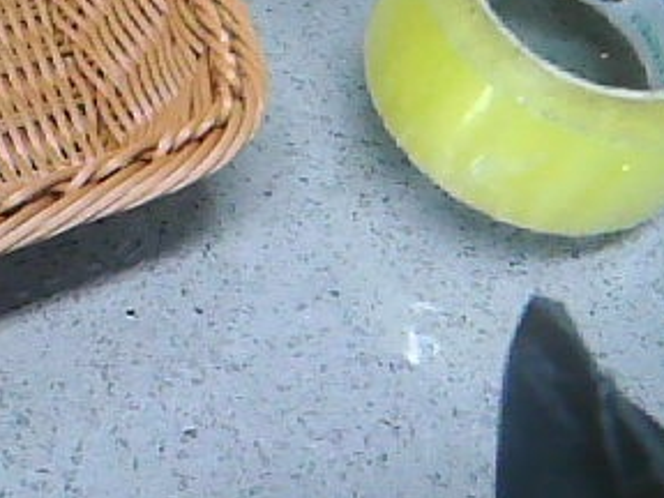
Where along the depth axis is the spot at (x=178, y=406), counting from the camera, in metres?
That's 0.319m.
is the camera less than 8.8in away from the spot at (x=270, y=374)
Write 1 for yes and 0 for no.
0
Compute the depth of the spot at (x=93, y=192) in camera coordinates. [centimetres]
I'd say 27.4cm.
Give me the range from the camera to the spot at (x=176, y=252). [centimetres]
Roughly 34.2cm from the viewpoint.
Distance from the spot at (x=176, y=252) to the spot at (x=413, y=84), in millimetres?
Estimated: 88mm.
